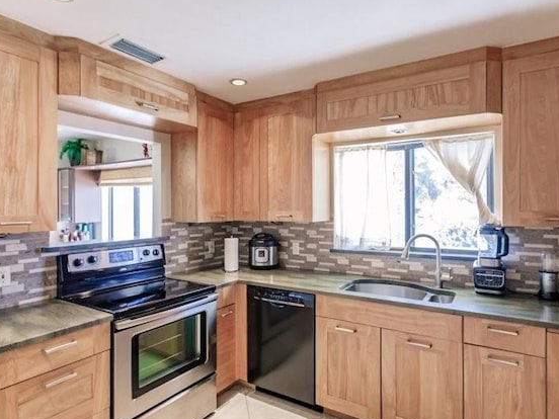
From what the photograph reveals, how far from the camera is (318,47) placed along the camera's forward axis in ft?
6.61

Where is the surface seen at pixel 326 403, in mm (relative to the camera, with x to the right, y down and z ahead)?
(324, 1322, 2325)

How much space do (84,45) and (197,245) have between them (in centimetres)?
174

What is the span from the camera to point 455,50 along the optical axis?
201 centimetres

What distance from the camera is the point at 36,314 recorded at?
1898 millimetres

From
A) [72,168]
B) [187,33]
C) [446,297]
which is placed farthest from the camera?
[72,168]

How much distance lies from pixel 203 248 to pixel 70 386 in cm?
161

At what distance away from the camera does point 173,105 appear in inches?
98.7

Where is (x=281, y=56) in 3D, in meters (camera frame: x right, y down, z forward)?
(0.01, -0.94, 2.14)

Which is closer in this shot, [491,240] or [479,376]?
[479,376]

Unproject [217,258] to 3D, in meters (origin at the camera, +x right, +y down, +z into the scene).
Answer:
(-0.59, 0.47, 3.35)

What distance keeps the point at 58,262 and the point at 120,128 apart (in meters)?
1.02

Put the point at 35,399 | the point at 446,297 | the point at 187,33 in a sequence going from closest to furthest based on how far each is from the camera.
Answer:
the point at 35,399
the point at 187,33
the point at 446,297

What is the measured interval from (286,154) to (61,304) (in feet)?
6.02

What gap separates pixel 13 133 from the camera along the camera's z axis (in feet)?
5.95

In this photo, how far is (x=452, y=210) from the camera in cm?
252

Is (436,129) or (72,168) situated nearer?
(436,129)

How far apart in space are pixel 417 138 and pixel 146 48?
1.92 m

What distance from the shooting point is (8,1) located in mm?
1620

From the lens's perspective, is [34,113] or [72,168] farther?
[72,168]

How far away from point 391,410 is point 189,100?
8.26ft

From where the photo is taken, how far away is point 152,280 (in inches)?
105

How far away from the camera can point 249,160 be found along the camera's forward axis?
306 cm
